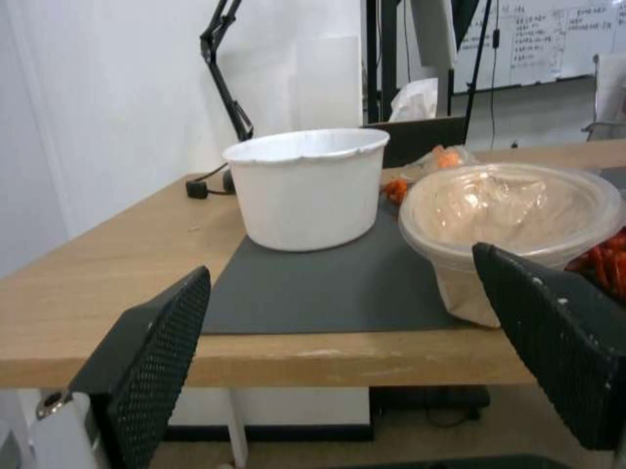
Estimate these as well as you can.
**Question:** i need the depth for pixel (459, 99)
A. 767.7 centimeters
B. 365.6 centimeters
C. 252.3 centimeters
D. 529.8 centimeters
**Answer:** C. 252.3 centimeters

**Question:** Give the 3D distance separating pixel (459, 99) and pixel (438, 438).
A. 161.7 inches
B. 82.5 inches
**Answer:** B. 82.5 inches

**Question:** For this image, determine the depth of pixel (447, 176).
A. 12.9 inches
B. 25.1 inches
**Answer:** A. 12.9 inches

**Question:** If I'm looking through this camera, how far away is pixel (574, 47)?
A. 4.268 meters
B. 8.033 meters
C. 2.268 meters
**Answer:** C. 2.268 meters

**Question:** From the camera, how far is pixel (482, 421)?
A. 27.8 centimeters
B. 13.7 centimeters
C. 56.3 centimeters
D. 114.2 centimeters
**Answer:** D. 114.2 centimeters

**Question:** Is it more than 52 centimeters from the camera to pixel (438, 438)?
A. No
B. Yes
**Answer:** B. Yes

